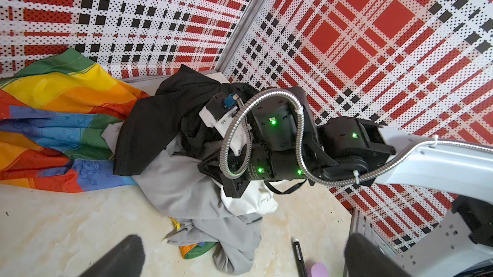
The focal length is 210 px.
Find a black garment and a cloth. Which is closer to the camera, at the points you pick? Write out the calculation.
Black garment: at (163, 114), depth: about 41.4 cm
Cloth: at (21, 127), depth: about 34.0 cm
Compare the depths: 34.0 < 41.4
Closer to the camera: cloth
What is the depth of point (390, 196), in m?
0.717
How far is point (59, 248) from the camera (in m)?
0.295
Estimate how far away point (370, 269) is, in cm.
7.6
